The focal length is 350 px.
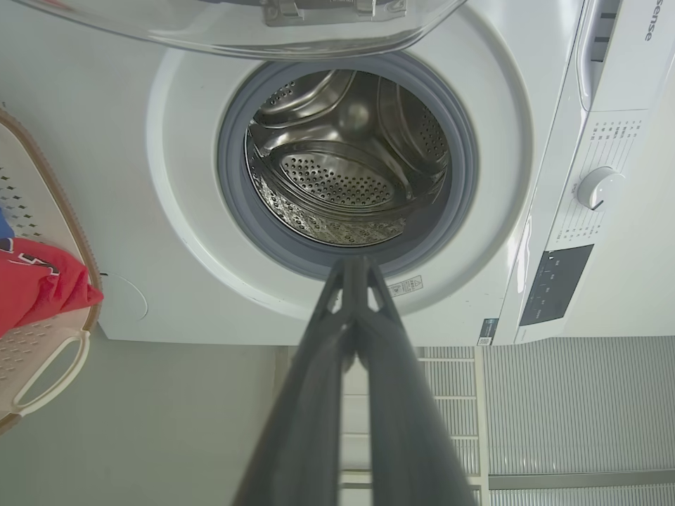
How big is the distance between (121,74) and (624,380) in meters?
2.113

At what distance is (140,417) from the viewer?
0.812m

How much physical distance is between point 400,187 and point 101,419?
31.20 inches

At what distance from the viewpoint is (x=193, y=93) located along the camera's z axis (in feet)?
1.384

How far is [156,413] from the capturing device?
870mm

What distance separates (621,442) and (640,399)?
0.220 meters

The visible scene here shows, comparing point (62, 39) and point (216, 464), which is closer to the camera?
point (62, 39)

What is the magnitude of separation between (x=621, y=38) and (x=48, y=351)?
76.1 centimetres

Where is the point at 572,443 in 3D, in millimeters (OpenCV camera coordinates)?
(1080, 886, 1485)

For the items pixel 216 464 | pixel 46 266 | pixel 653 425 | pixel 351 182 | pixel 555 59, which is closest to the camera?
pixel 555 59

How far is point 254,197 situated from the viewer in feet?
1.699

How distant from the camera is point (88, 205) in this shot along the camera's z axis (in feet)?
1.662

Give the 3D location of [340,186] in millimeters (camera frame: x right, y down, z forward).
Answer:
(7, -167, 864)

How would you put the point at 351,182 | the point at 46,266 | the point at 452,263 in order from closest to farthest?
the point at 46,266 → the point at 452,263 → the point at 351,182

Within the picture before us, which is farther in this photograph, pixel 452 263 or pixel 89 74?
pixel 452 263

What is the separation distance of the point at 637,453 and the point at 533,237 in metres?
1.721

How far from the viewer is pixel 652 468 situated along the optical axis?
139.1cm

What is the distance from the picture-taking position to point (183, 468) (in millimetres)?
982

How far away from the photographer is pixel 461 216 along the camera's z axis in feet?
1.550

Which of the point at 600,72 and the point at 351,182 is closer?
the point at 600,72

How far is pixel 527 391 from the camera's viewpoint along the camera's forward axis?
5.161 feet

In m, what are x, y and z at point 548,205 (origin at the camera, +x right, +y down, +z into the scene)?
(0.289, -0.065, 0.445)

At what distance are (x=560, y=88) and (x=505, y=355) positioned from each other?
5.069 feet
